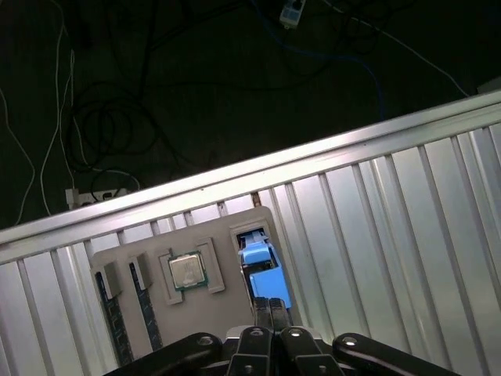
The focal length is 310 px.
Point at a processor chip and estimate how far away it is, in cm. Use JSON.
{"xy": [186, 266], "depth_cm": 33.2}
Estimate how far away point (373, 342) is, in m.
0.105
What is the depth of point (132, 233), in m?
0.351
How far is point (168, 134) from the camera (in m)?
1.181
